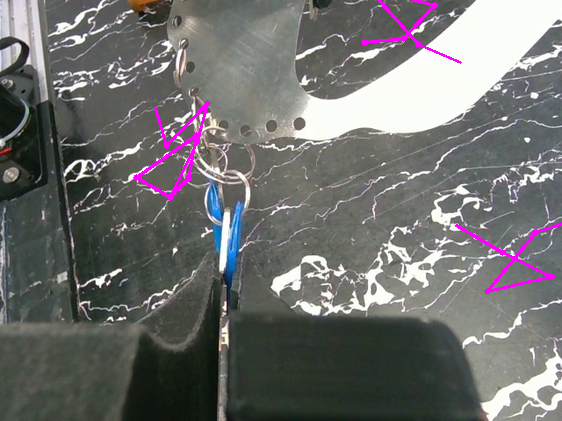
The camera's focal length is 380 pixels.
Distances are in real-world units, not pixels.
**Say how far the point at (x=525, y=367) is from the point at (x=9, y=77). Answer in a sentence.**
My estimate is 61.4 centimeters.

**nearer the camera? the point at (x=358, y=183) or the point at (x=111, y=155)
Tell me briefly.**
Closer: the point at (x=358, y=183)

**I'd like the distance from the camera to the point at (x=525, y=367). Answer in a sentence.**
Its depth is about 26.3 centimeters.

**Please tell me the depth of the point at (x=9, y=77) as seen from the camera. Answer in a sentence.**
That's 46.1 centimeters.

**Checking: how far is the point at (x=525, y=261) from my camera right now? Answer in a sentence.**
I'd estimate 29.2 centimeters.

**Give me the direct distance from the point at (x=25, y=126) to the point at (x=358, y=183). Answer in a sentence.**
I'd say 37.5 centimeters.

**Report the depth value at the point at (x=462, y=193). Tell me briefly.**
About 32.1 centimeters from the camera.

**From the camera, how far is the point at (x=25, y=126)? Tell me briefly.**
Estimated at 41.3 centimeters.

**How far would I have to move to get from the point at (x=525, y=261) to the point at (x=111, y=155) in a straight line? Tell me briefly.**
Around 38.4 centimeters, point to point.

